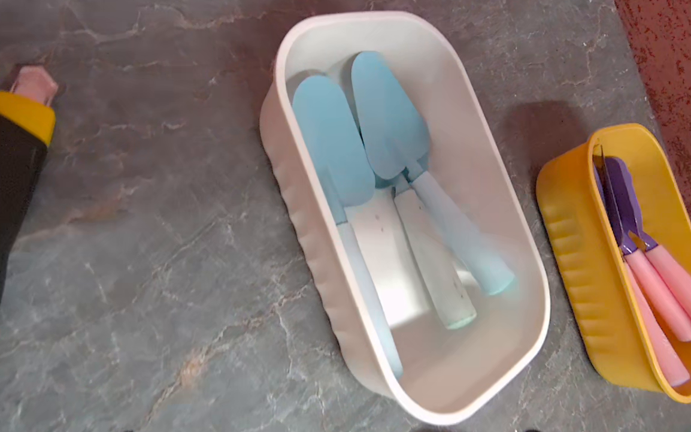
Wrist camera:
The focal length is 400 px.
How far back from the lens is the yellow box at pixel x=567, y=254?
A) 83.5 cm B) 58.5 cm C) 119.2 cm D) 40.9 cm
D
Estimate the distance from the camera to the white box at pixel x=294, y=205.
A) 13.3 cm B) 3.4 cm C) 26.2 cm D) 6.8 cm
C
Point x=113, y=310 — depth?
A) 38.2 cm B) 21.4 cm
B
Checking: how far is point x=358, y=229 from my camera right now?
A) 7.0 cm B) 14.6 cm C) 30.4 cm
C
